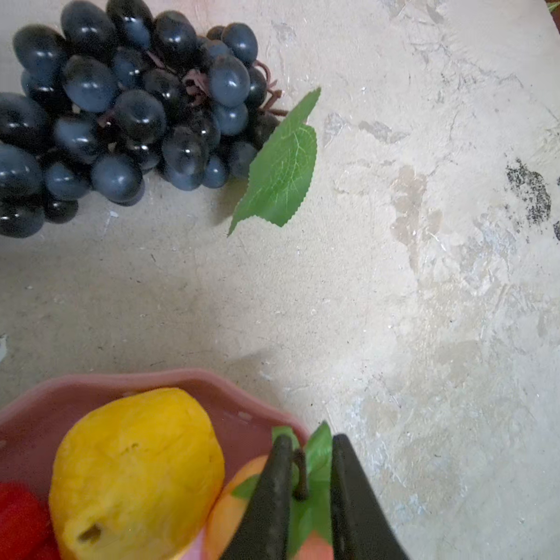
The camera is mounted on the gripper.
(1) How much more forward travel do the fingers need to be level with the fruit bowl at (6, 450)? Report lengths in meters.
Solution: 0.015m
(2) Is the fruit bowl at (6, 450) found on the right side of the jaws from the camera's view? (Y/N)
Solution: N
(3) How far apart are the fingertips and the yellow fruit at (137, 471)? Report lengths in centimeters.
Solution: 5.1cm
